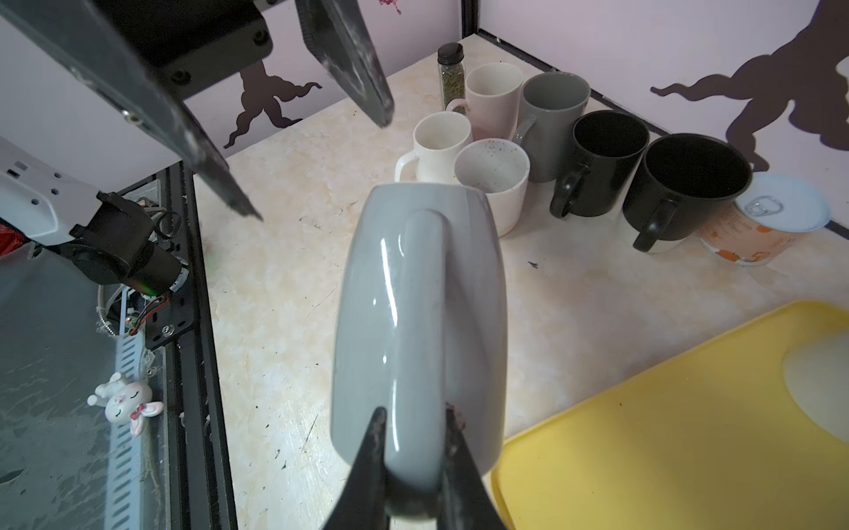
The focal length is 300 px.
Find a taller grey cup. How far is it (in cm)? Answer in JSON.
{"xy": [553, 119], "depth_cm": 35.6}
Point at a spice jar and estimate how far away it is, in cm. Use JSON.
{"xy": [451, 73], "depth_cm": 49.1}
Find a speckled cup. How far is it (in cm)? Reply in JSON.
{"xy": [491, 179], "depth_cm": 40.8}
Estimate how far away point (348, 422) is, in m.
0.106
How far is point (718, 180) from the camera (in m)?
0.305
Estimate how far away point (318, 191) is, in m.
0.520
